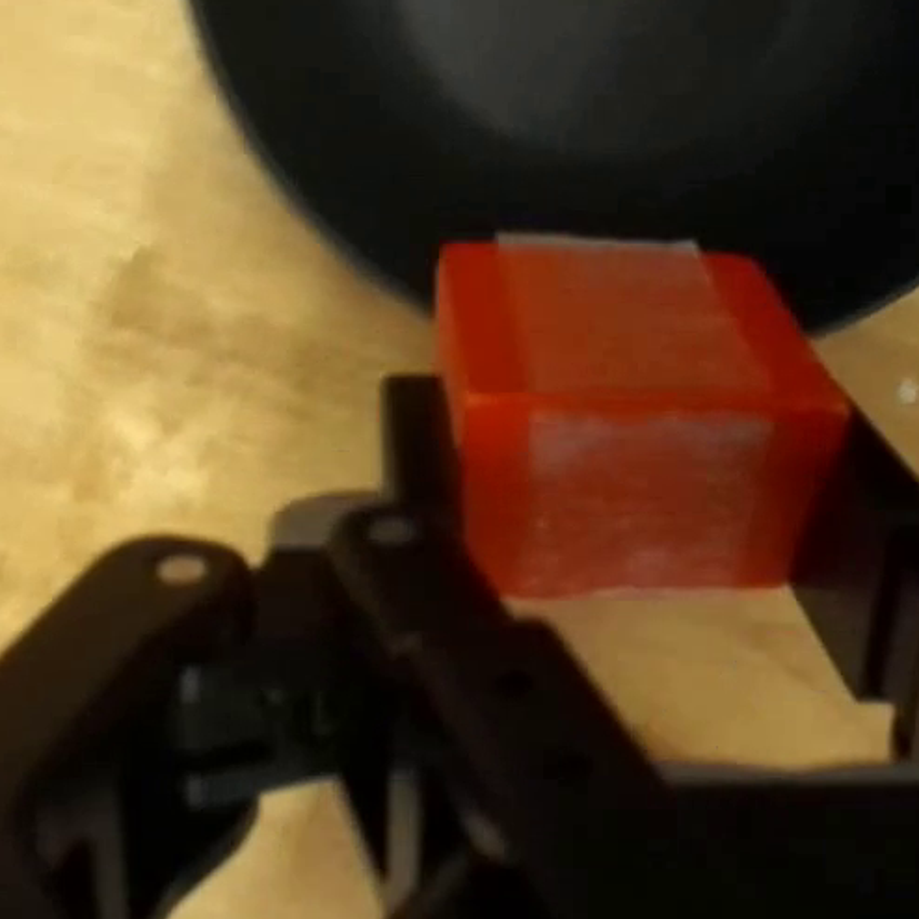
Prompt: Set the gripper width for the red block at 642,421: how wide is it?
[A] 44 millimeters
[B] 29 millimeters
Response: [A]

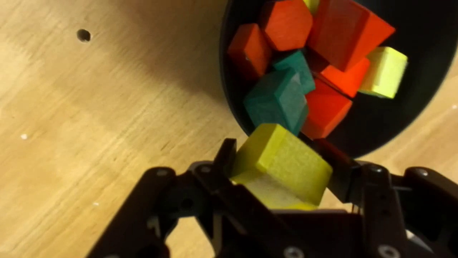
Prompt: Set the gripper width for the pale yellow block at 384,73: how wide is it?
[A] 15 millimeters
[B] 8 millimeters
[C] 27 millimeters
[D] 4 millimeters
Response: [C]

